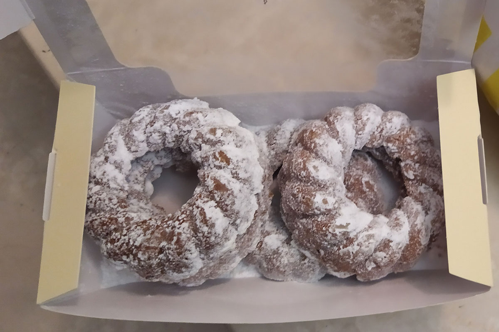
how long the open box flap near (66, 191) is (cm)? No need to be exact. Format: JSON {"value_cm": 11}
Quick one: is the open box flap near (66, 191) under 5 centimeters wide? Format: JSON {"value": true}
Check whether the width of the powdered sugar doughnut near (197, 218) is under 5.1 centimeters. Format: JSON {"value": false}
